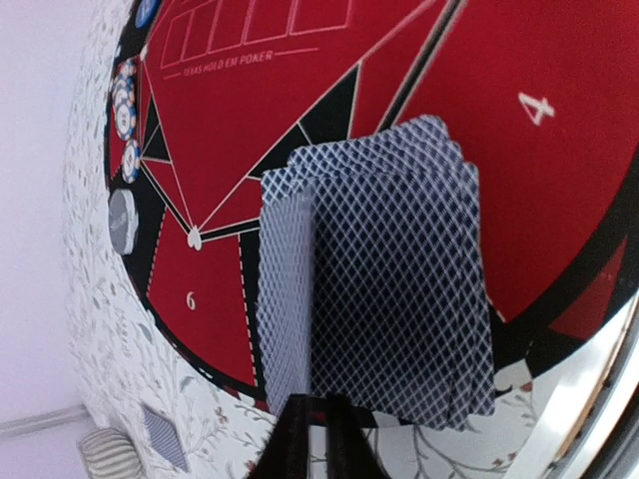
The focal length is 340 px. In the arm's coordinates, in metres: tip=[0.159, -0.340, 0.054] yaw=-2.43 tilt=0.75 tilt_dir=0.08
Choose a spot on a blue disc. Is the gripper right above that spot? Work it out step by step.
Blue disc: pixel (143, 17)
Where the gripper would land: (360, 378)
Error right in the picture ≈ -0.245 m
Error up in the picture ≈ 0.264 m
Picture right, in the arm's axes = (cos(yaw), sin(yaw)) = (cos(-2.43), sin(-2.43)) = (-0.757, -0.653)
Picture up, in the arm's axes = (-sin(yaw), cos(yaw)) = (0.653, -0.757)
Move = error right × picture right + error up × picture up = -0.245 × (-0.757, -0.653) + 0.264 × (0.653, -0.757) = (0.358, -0.040) m
Goal = tip + move = (0.159, -0.340) + (0.358, -0.040) = (0.517, -0.380) m
Length of the move = √(0.358² + (-0.040)²) = 0.360 m
Lined up (within 0.02 m)? 0.360 ≥ 0.02, so no
